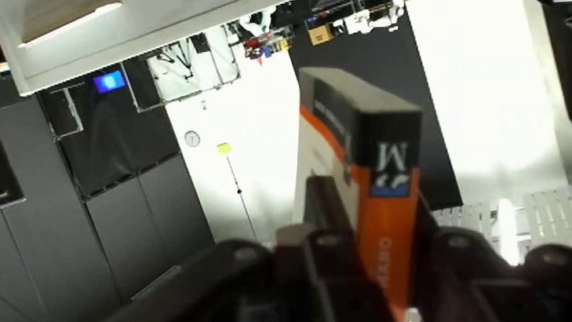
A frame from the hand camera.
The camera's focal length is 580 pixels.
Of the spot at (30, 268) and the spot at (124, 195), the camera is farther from the spot at (124, 195).
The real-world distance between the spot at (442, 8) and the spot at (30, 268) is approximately 508 centimeters.
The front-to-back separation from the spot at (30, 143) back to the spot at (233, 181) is 158 centimeters.
